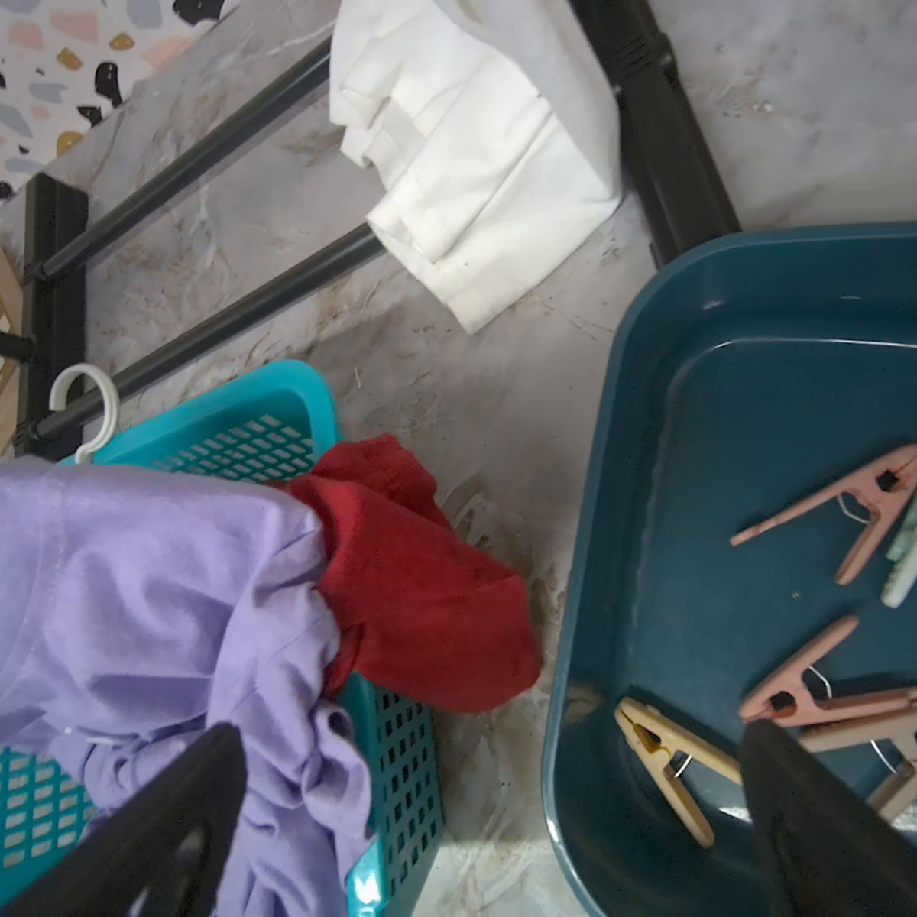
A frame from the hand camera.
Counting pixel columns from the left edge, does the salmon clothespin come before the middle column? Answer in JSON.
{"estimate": "no"}
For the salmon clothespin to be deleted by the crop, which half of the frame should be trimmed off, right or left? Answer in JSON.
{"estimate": "right"}
